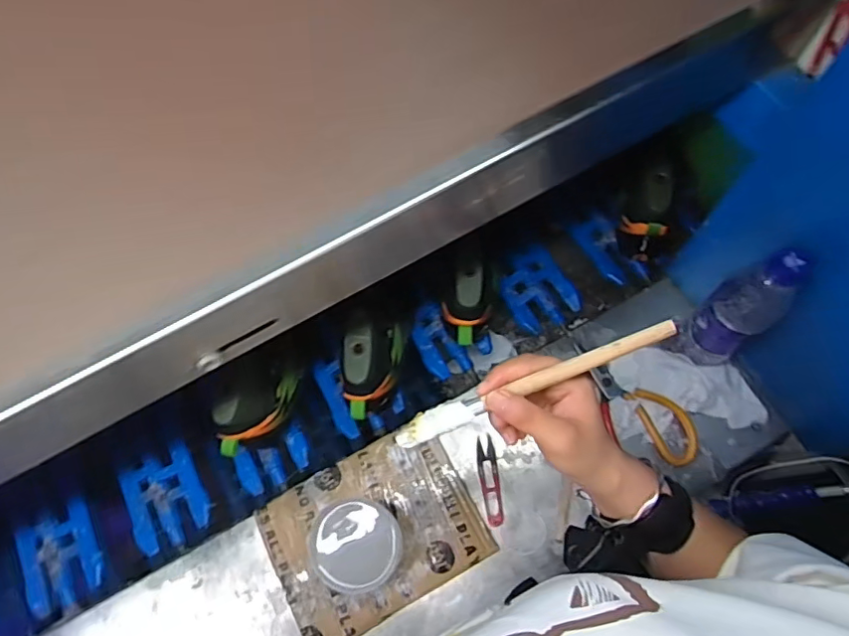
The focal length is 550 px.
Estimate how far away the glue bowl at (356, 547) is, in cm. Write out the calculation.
Endpoints: (356, 499), (356, 594)
True span ≈ 10.3 cm
Span in the image = 594 - 499 = 95 px
Depth = focal length * true span / span in the image = 550 * 10.3 / 95 = 59.6 cm
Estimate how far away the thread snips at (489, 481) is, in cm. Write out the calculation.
Endpoints: (481, 437), (495, 528)
True span ≈ 11.1 cm
Span in the image = sqrt((495 - 481)^2 + (528 - 437)^2) = 92 px
Depth = focal length * true span / span in the image = 550 * 11.1 / 92 = 66.4 cm
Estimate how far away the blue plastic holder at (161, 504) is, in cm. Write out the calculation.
Endpoints: (145, 455), (183, 549)
True span ≈ 12.7 cm
Span in the image = sqrt((183 - 145)^2 + (549 - 455)^2) = 101 px
Depth = focal length * true span / span in the image = 550 * 12.7 / 101 = 69.2 cm
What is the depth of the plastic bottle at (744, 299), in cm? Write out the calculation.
Endpoints: (682, 352), (809, 254)
True span ≈ 17.0 cm
Span in the image = sqrt((809 - 682)^2 + (352 - 254)^2) = 160 px
Depth = focal length * true span / span in the image = 550 * 17.0 / 160 = 58.4 cm
